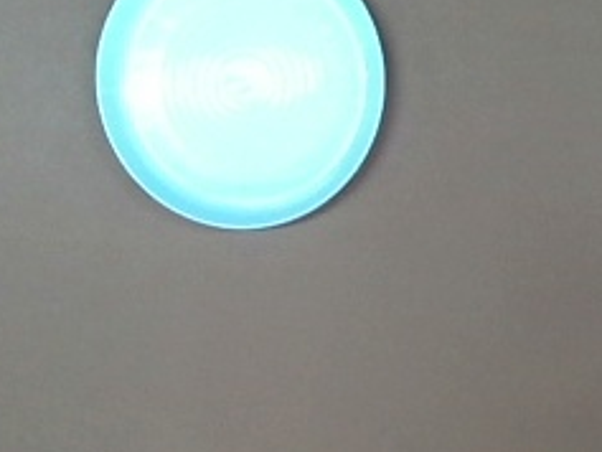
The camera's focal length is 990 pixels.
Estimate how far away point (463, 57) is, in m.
0.634
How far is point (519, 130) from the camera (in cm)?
64.1
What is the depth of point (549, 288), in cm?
65.8
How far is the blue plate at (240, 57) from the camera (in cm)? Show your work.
Actual size ≈ 18.3 cm
Edge pixels: (97, 78), (384, 78)
Apparent size = 384 - 97 = 287 px
Depth = focal length × actual size / apparent size = 990 × 18.3 / 287 = 63.1 cm
